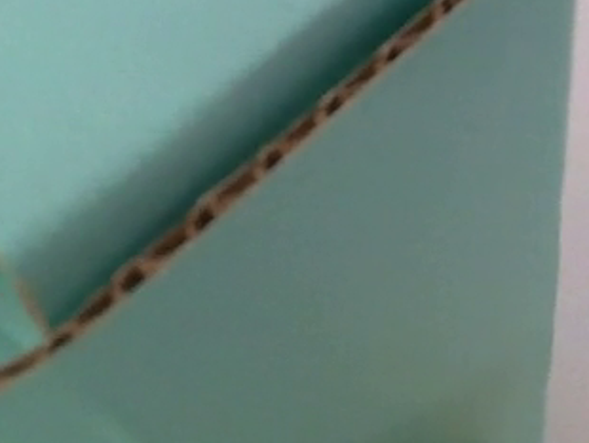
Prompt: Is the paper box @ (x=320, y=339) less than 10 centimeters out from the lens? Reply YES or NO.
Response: YES

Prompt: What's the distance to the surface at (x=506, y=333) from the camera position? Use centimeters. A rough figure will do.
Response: About 8 centimeters

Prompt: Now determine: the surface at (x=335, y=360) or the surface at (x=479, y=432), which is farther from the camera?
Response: The surface at (x=479, y=432)

